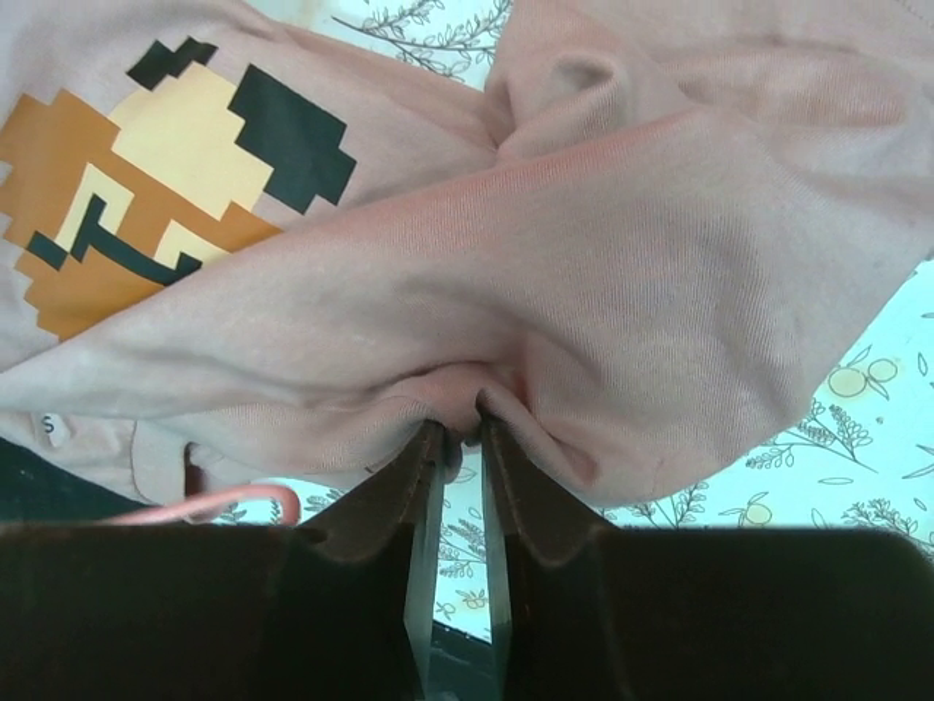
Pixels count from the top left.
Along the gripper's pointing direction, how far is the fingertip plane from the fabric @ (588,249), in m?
Approx. 0.03m

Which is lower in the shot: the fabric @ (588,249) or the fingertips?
The fingertips

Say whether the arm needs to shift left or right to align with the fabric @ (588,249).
Right

